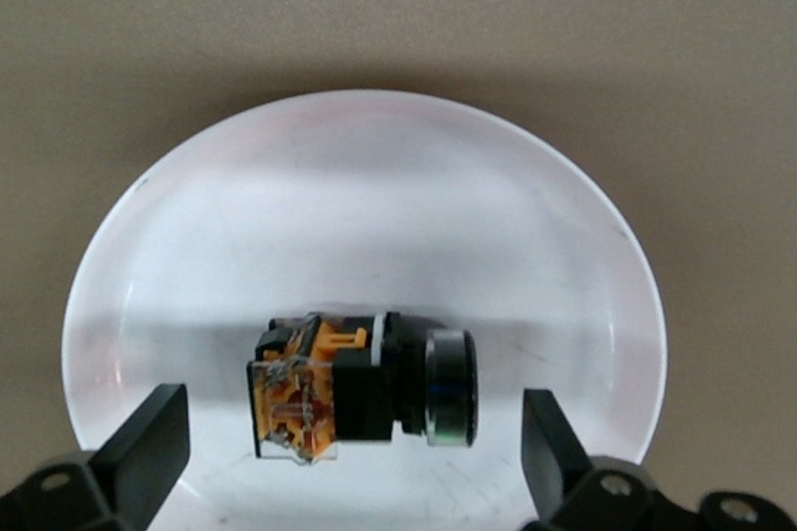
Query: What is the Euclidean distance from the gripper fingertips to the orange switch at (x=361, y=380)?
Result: 7 millimeters away.
